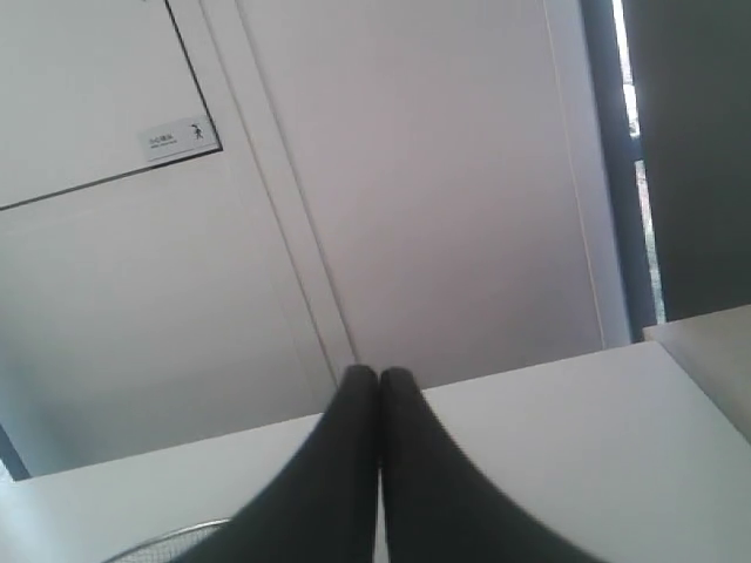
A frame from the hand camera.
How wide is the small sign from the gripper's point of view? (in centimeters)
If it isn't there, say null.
7.2 cm
